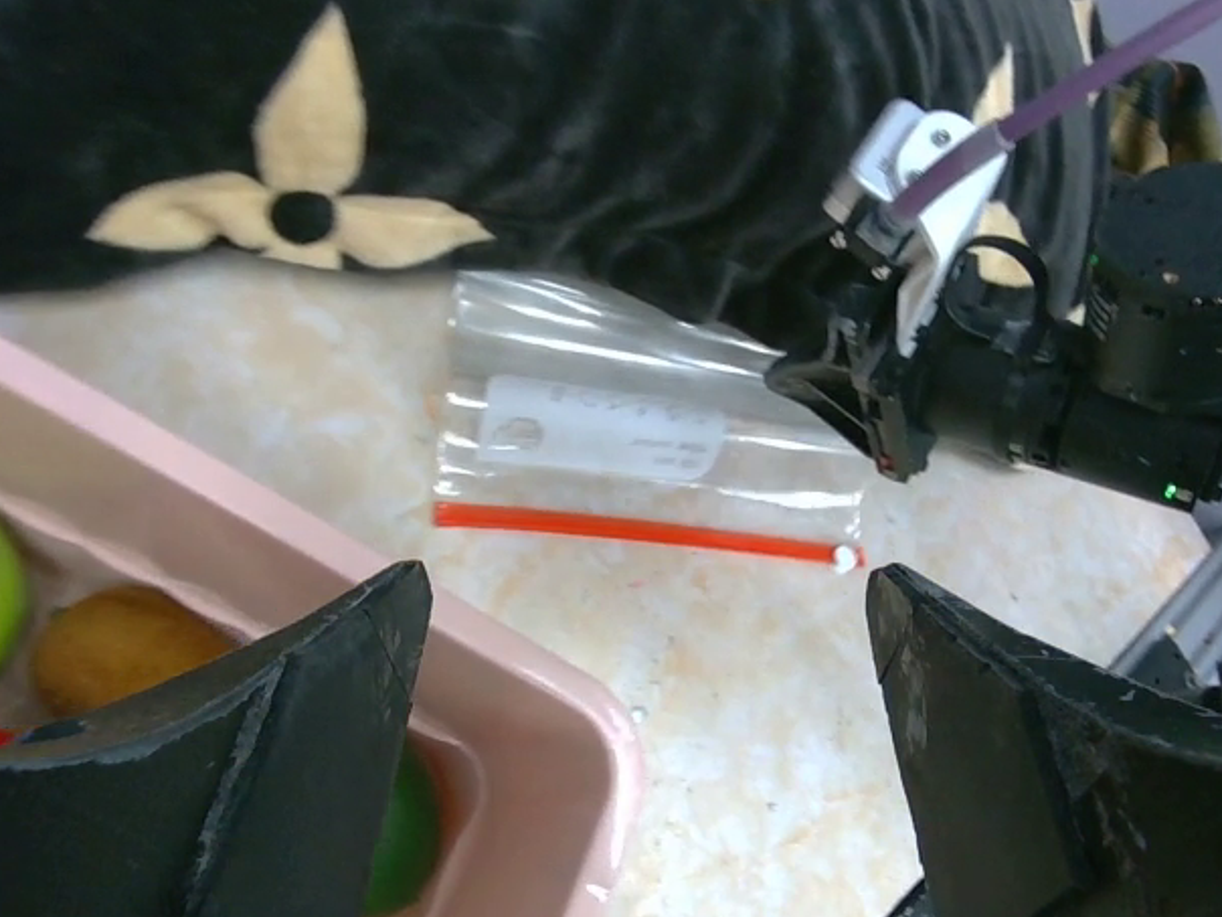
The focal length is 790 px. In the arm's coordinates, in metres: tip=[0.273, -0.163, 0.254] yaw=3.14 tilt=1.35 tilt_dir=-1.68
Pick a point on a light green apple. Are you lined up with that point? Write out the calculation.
Light green apple: at (7, 573)
Going straight down, the gripper lands at: (496, 690)
Error right in the image ≈ -0.150 m
Error up in the image ≈ 0.038 m
Image right, in the arm's axes = (cos(yaw), sin(yaw)) = (cos(3.14), sin(3.14)) = (-1.000, 0.002)
Image up, in the arm's axes = (-sin(yaw), cos(yaw)) = (-0.002, -1.000)
Move = error right * image right + error up * image up = -0.150 * (-1.000, 0.002) + 0.038 * (-0.002, -1.000) = (0.150, -0.038) m
Goal = tip + move = (0.273, -0.163) + (0.150, -0.038) = (0.423, -0.201) m
Distance to move = sqrt(0.150^2 + (-0.038)^2) = 0.155 m
Lined up (within 0.02 m)? 0.155 >= 0.02, so no
